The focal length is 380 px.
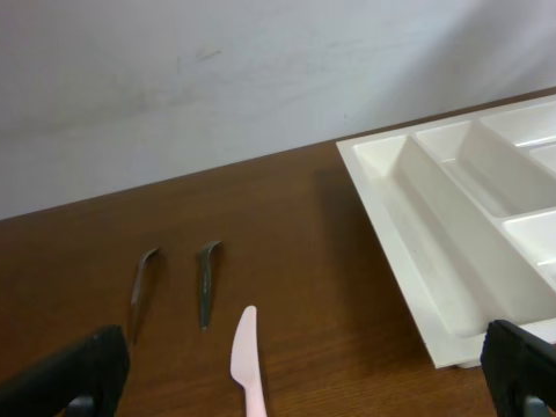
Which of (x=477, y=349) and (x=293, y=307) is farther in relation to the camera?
(x=293, y=307)

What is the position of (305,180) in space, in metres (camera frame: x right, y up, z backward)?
(0.038, 0.039, -0.519)

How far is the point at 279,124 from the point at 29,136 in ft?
1.191

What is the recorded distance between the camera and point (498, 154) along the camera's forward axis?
39.5cm

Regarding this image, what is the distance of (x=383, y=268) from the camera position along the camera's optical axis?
1.127 feet

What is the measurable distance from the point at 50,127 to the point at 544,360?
642mm

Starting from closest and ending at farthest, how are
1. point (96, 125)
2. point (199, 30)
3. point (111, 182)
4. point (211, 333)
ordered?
point (211, 333) < point (199, 30) < point (96, 125) < point (111, 182)

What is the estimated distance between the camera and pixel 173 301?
1.234ft

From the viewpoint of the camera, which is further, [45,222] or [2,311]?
[45,222]

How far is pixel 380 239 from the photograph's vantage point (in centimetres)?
30.1

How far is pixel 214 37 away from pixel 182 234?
0.274 meters

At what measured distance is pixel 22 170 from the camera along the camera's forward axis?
594 millimetres

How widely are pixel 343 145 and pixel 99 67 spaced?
0.351 meters

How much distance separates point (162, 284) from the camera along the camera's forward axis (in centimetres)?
40.3

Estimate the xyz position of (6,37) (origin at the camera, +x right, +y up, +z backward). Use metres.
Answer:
(-0.345, 0.218, -0.506)

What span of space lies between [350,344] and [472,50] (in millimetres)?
510

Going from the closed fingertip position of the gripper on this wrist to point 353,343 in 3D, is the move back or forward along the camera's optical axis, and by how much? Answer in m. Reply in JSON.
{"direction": "forward", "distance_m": 0.191}

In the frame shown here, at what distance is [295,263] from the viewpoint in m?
0.378

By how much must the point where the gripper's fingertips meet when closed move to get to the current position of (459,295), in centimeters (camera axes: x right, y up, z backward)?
(14.3, -3.8, -20.3)

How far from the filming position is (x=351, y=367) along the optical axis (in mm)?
268

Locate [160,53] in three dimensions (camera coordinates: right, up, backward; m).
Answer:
(-0.161, 0.213, -0.530)

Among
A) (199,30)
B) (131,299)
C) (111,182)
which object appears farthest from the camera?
(111,182)

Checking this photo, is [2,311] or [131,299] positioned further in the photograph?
[2,311]

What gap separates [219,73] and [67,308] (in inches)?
14.06

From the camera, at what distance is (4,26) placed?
0.500 metres

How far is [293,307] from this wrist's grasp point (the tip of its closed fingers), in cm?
24.3

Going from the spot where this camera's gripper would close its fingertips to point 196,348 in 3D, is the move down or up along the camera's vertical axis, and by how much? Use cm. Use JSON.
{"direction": "down", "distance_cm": 8.3}
